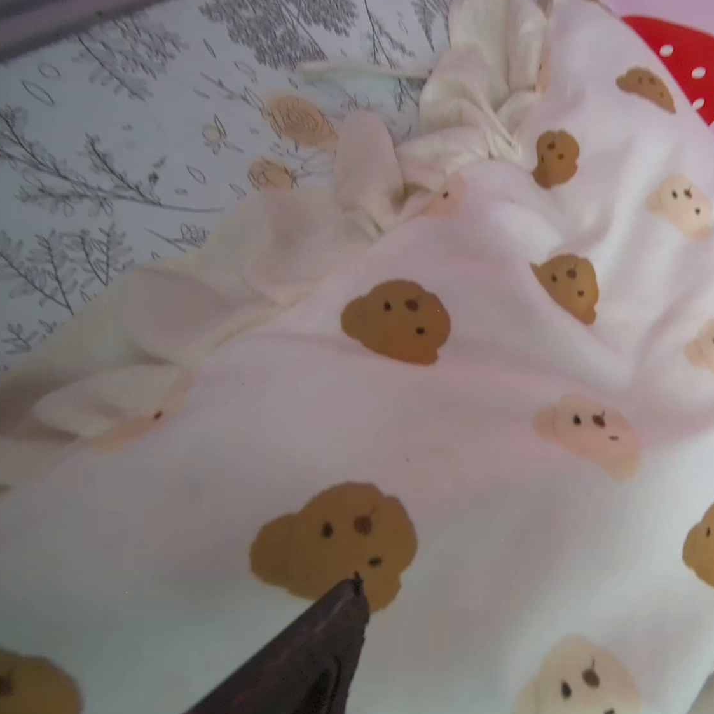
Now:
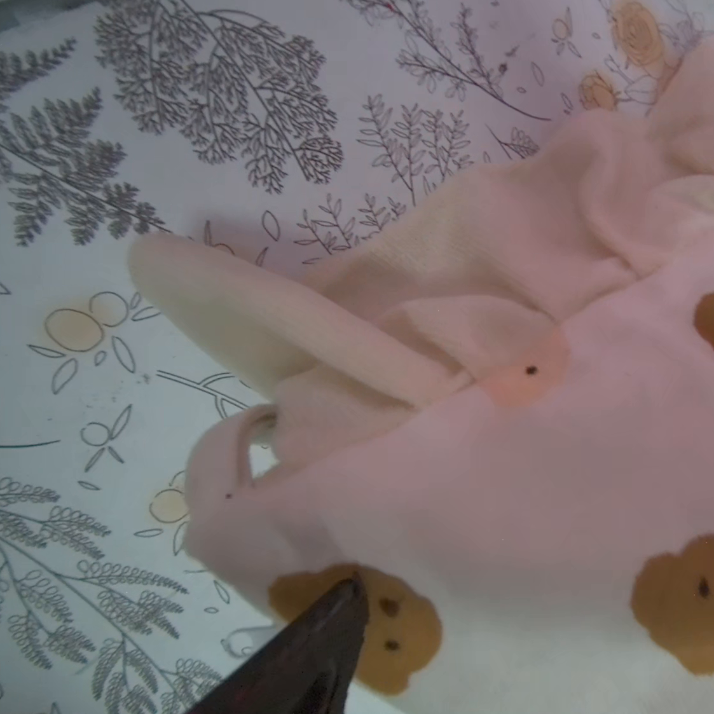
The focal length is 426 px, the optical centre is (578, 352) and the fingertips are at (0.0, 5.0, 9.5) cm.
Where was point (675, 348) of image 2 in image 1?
[317, 352]
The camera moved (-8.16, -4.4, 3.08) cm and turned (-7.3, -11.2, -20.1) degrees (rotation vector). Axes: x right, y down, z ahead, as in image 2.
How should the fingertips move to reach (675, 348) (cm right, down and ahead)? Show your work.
Match in image 1: (317, 352)
Lens distortion: small
Without the rotation = (317, 352) rotated by (7.3, 11.2, 20.1) degrees = (439, 231)
Shift in x = 439 − 675 = -236 px
Pixels from centre = 439 − 578 = -139 px
Depth = (focal length × move right − pixels from centre × move ahead) ÷ shift = (426 × (-8.16) − (-139) × 3.08) ÷ (-236) = (-3476.16 − (-428.12)) ÷ (-236) = -3048.04 ÷ (-236) = 12.9 cm
Right of the camera = (x − centre x) × depth ÷ focal length = (675 − 578) × 12.9 ÷ 426 = 2.9 cm
Down from the camera = (y − centre y) × depth ÷ focal length = (348 − 352) × 12.9 ÷ 426 = -0.1 cm
From the fingertips = (right, down, depth) − fingertips = (2.9, -0.1, 12.9) − (0.0, 5.0, 9.5) = (2.9, -5.1, 3.4) cm
Between the fingers? no
